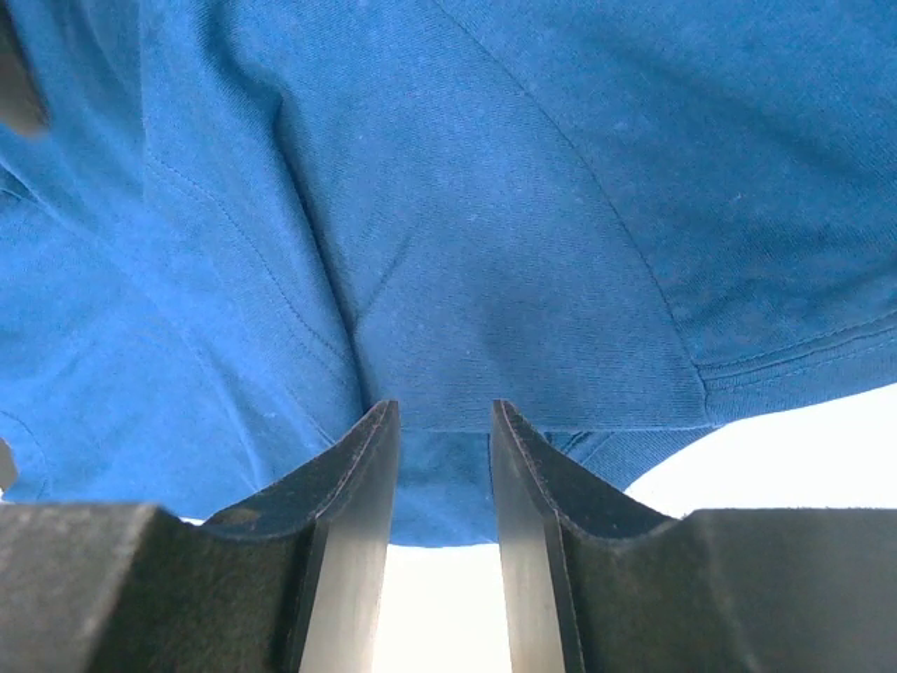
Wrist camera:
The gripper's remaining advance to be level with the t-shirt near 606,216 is 5.2 cm.
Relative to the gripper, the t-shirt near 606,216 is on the right.
